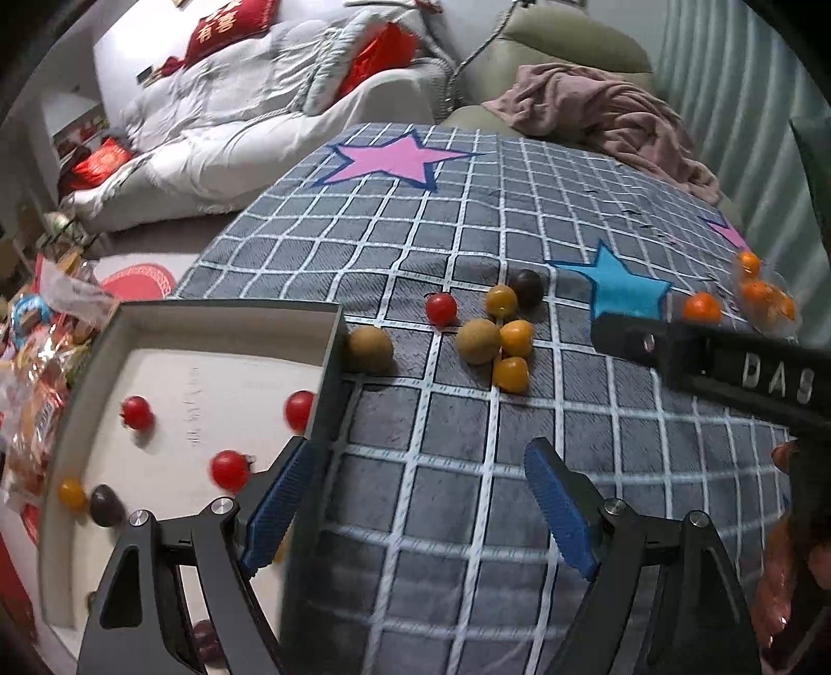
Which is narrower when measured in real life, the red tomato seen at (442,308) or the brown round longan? the red tomato
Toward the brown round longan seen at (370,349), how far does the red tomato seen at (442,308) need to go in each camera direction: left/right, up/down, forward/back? 4.1 centimetres left, then 2.6 centimetres down, then 2.4 centimetres back
